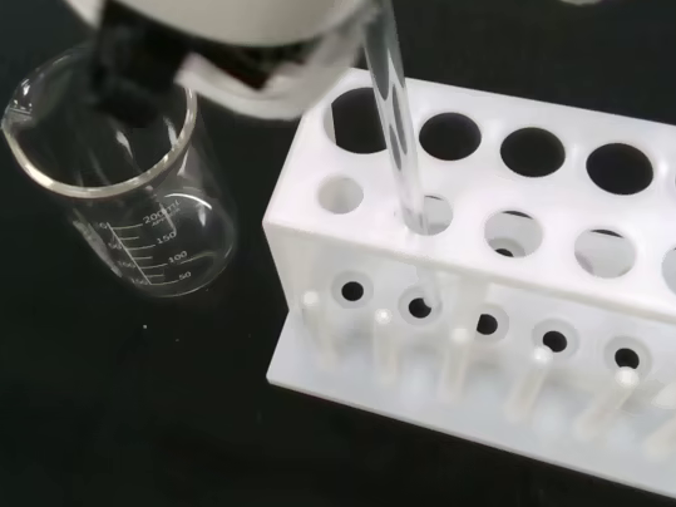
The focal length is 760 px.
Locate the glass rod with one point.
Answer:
(399, 142)

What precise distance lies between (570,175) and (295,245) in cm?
9.6

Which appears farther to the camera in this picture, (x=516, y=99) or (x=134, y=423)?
(x=134, y=423)

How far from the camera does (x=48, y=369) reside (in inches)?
13.20

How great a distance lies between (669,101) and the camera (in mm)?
374

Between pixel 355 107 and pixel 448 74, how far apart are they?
0.166 ft

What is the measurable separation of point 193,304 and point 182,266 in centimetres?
2.7

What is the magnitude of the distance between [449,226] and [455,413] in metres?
0.092

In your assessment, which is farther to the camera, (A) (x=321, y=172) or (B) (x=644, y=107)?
(B) (x=644, y=107)

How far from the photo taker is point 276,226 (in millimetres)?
259

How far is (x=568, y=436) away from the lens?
11.87 inches

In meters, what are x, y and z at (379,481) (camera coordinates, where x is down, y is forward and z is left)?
(0.091, 0.304, -0.016)

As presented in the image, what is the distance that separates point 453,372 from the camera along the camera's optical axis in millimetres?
286

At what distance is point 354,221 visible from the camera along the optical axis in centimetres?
25.7

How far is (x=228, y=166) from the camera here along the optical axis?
0.377m

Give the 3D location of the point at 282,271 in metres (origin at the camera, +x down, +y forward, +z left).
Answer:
(0.007, 0.292, 0.021)

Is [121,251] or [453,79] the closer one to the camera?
[121,251]

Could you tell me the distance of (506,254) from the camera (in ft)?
1.132
